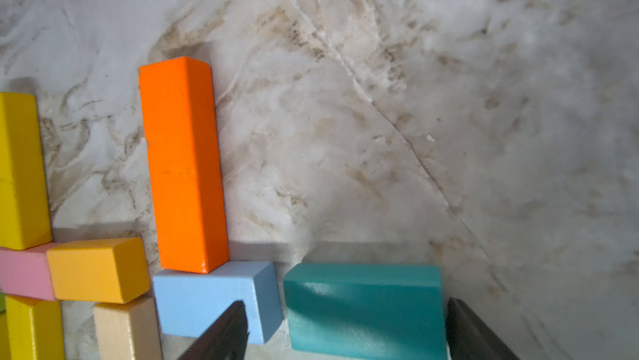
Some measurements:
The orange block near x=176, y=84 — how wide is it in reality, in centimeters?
About 3 centimeters.
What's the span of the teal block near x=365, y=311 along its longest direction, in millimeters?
58 millimeters or so.
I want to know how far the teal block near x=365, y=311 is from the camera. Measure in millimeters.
91 millimeters or so.
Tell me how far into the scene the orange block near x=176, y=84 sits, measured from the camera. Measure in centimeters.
11 centimeters.
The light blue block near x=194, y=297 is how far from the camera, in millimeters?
The depth is 117 millimeters.
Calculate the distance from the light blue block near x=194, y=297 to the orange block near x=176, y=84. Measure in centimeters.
Roughly 9 centimeters in a straight line.
